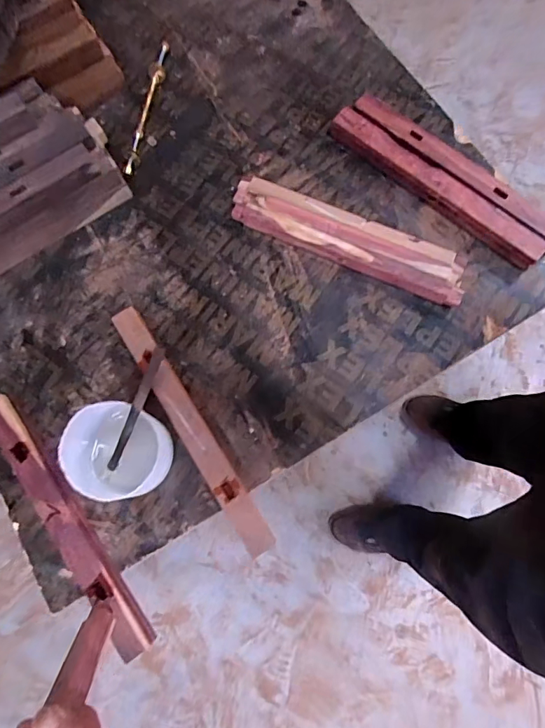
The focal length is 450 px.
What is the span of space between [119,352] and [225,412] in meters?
0.156

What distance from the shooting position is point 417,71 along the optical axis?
1559mm

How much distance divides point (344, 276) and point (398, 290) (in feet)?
0.237

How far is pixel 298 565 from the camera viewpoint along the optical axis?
1162 millimetres

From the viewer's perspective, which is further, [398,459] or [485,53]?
[485,53]

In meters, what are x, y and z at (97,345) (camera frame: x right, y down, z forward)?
(-0.223, -0.024, 0.568)

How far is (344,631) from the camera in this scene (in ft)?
3.707

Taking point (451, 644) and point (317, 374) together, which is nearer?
point (317, 374)

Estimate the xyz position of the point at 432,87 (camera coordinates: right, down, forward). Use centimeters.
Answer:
(54.6, -94.2, 152.6)

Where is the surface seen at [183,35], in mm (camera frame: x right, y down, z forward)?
(-133, -492, 672)

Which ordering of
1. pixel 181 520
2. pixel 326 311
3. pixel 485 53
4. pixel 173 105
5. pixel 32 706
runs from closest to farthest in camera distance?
pixel 181 520 < pixel 326 311 < pixel 173 105 < pixel 32 706 < pixel 485 53

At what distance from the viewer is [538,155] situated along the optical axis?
56.73 inches

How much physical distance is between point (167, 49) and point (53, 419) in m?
0.548

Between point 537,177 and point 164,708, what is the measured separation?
73.39 inches

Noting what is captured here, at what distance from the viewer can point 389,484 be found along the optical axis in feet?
4.013

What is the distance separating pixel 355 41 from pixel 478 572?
2.569 feet

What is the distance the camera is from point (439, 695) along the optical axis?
42.71 inches

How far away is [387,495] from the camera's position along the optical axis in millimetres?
1209

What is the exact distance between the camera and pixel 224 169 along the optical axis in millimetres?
626

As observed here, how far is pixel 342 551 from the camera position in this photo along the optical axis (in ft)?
3.812

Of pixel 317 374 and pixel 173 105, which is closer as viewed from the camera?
pixel 317 374

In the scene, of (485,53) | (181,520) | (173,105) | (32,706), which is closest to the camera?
(181,520)

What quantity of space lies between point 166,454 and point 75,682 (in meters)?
0.224
